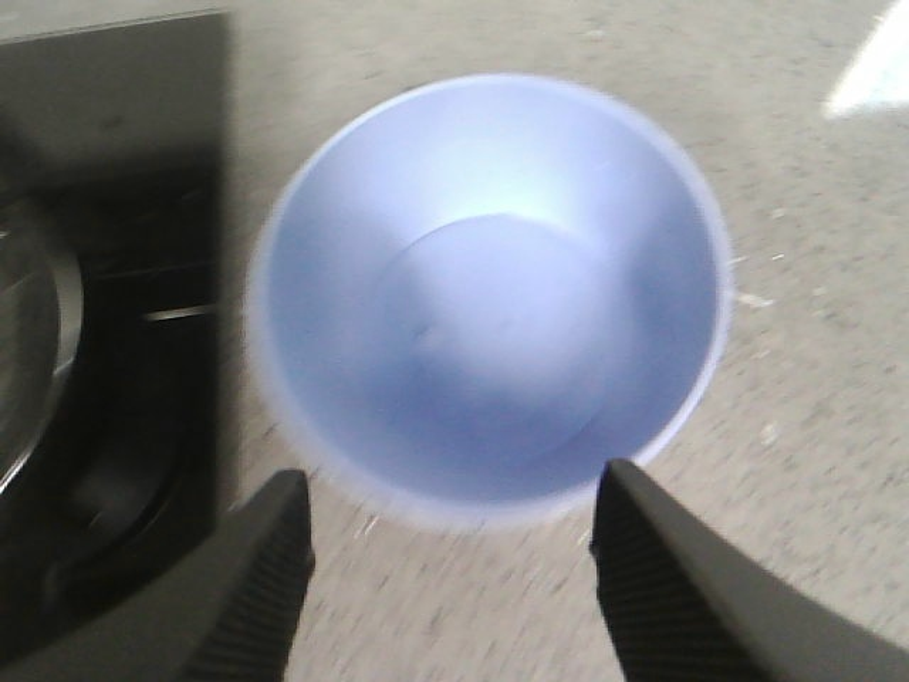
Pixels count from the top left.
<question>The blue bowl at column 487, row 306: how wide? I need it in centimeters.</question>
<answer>15.2 cm</answer>
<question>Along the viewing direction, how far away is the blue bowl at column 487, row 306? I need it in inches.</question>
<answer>11.3 in</answer>
